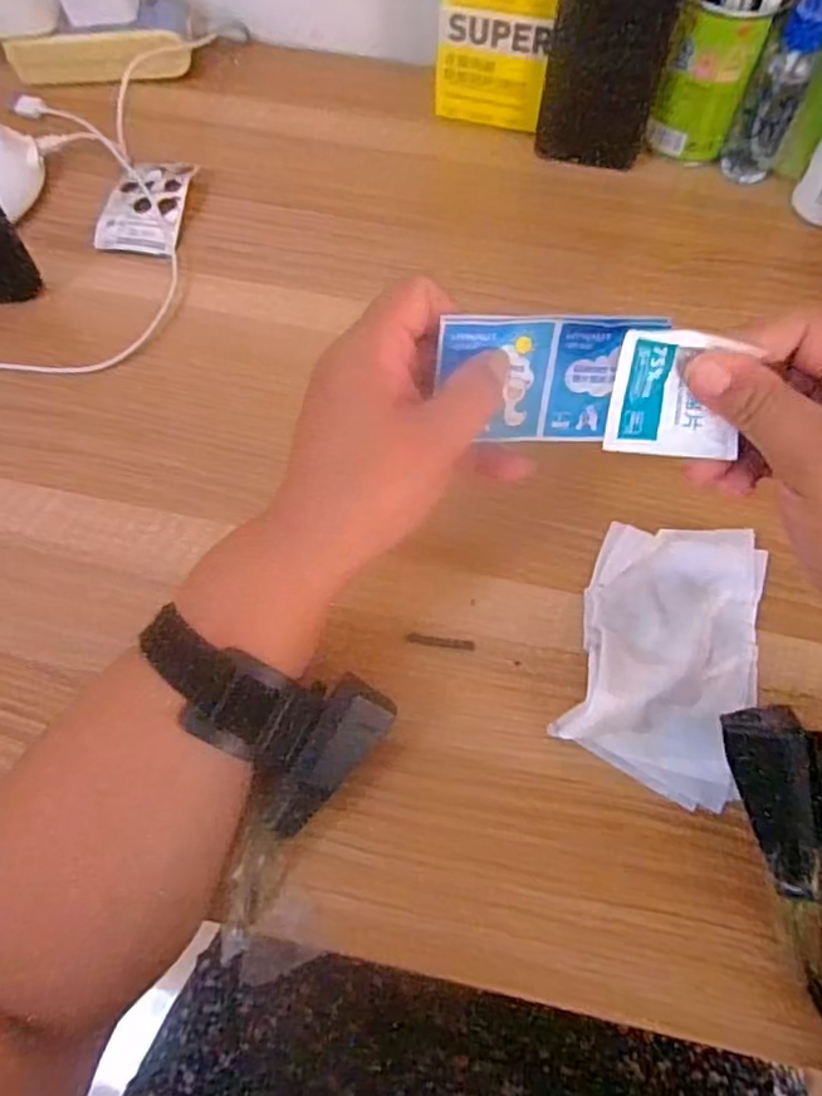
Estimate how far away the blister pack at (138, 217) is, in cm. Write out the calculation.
Endpoints: (95, 248), (195, 169)
Real span ≈ 8.7 cm
Span in the image = √((195 − 95)² + (248 − 169)²) = 127 px
Focal length ≈ 730 px
Distance = focal length × real span ÷ span in the image = 730 × 8.7 ÷ 127 = 50.0 cm
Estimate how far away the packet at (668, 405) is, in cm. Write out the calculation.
Endpoints: (619, 356), (759, 356)
Real span ≈ 5.3 cm
Span in the image = 759 − 619 = 140 px
Distance = focal length × real span ÷ span in the image = 730 × 5.3 ÷ 140 = 27.6 cm
